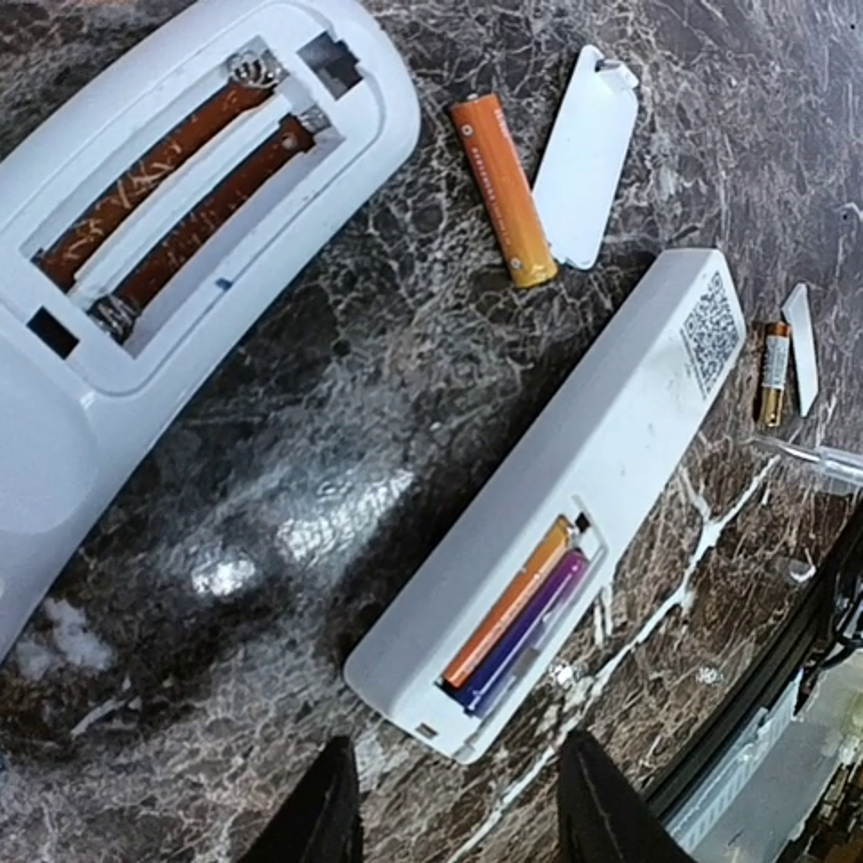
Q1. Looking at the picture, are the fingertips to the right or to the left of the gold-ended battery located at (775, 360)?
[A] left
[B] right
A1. [A] left

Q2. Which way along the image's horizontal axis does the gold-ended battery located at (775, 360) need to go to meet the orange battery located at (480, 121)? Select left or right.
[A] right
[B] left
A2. [B] left

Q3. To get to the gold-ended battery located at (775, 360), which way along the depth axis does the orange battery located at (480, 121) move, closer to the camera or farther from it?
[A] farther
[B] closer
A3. [A] farther

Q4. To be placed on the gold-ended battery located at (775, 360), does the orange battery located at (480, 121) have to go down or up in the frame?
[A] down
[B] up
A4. [A] down

